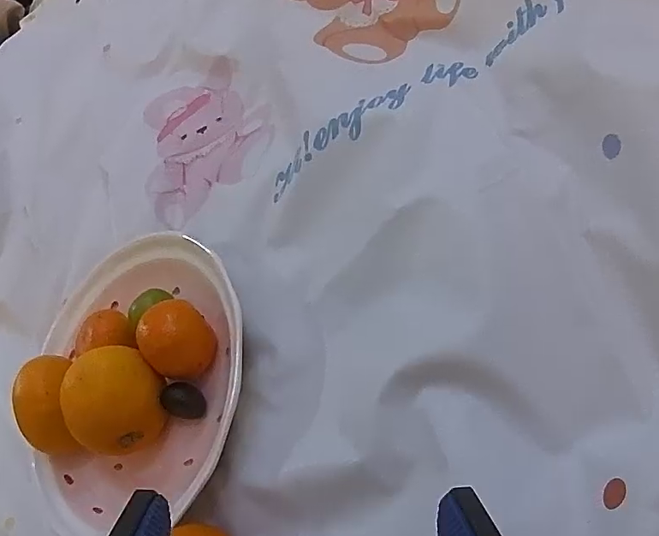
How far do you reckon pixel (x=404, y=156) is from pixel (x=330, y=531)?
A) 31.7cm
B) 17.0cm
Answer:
B
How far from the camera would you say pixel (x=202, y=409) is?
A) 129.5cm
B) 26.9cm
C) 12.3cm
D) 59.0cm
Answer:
B
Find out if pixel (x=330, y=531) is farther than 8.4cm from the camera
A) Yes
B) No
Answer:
A
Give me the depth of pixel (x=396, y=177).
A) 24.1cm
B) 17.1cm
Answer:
A
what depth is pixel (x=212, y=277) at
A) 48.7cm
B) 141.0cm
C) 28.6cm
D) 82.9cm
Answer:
C
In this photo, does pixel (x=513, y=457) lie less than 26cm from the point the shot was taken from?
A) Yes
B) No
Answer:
A
